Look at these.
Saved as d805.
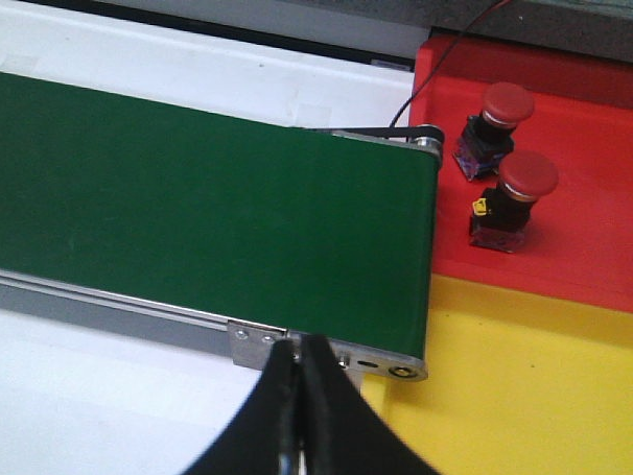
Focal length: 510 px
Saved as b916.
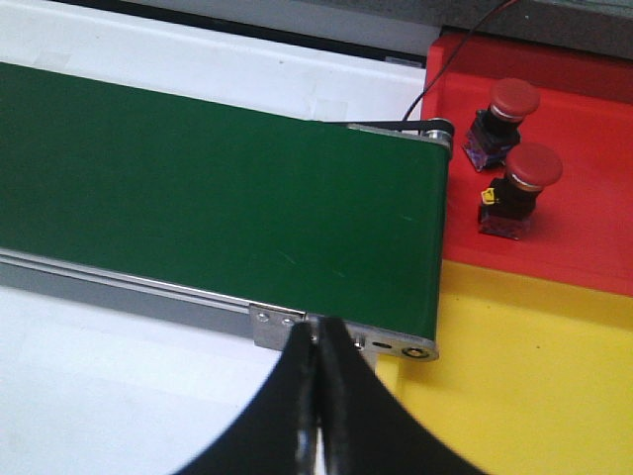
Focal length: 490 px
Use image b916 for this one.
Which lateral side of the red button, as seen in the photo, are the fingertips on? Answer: left
